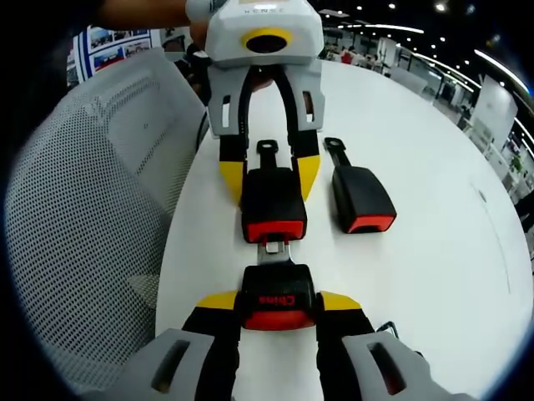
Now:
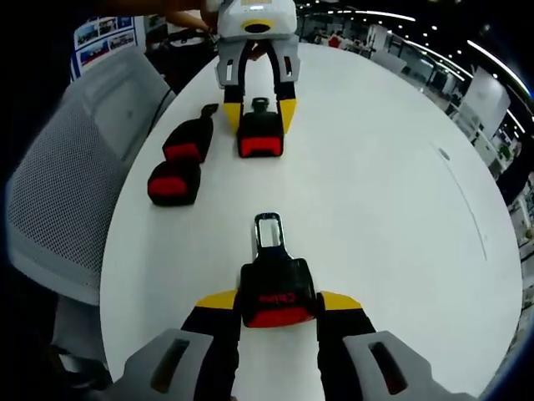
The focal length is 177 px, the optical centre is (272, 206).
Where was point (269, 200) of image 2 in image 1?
[379, 289]
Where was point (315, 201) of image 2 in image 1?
[414, 283]
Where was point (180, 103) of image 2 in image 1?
hidden
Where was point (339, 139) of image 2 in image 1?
[417, 199]
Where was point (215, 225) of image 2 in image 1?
hidden
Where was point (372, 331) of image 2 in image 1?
on the gripper
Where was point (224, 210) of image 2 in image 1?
hidden
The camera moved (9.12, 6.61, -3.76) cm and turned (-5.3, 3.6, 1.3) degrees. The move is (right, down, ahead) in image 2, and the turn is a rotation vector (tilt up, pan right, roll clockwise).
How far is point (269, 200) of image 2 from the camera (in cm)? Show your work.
Same point in image 1: (379, 289)
Lens distortion: too large to triangulate
Estimated depth ≈ 17.4 cm
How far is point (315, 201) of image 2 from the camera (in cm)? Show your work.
Same point in image 1: (414, 283)
Lens distortion: too large to triangulate
Estimated depth ≈ 17.4 cm
